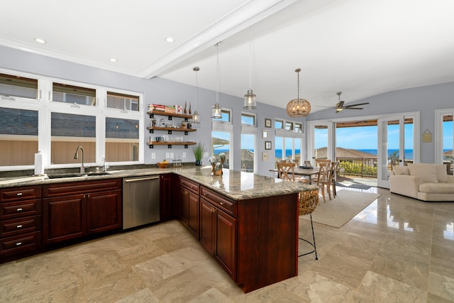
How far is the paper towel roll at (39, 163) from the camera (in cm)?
284.0
